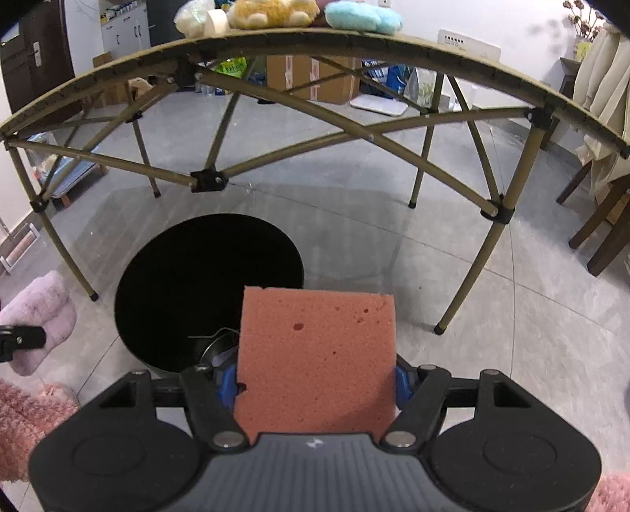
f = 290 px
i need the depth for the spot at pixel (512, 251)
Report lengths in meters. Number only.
0.735
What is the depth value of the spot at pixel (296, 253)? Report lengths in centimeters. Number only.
31.6
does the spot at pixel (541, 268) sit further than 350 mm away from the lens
Yes
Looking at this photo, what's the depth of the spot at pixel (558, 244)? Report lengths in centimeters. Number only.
78.1
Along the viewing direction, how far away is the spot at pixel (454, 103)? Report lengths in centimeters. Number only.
148.7
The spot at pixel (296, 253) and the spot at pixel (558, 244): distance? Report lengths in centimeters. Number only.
101.5
